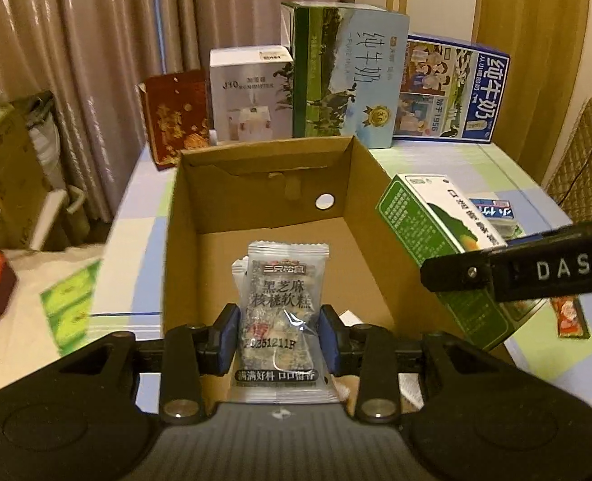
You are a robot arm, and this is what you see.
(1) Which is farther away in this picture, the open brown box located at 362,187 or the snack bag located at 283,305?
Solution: The open brown box
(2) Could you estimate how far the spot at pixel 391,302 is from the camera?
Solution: ~35.6 centimetres
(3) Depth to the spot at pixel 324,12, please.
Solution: ~43.2 centimetres
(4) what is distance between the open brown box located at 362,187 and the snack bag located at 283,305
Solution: ~27.7 centimetres
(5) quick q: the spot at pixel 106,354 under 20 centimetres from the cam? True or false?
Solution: True
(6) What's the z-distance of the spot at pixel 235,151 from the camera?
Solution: ~37.1 centimetres
